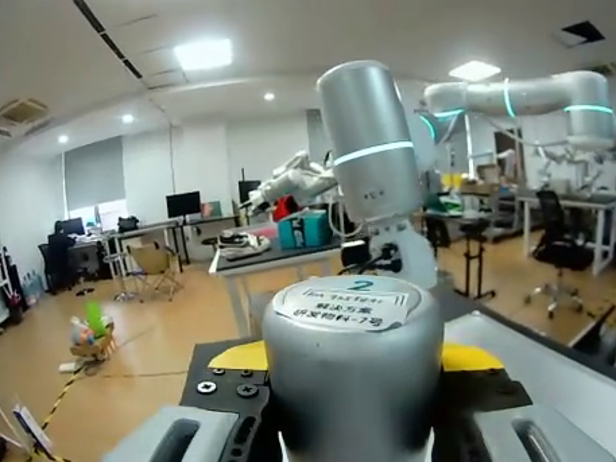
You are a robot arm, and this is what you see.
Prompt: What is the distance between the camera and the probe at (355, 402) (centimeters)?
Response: Roughly 6.0 cm.

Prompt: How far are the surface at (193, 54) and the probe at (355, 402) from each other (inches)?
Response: Roughly 128.3 in.

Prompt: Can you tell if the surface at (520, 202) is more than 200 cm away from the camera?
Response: Yes.

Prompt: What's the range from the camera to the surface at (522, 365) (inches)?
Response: Roughly 13.4 in.

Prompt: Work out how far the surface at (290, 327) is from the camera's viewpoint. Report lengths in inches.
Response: Roughly 2.7 in.

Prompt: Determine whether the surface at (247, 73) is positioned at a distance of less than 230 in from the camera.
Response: Yes.

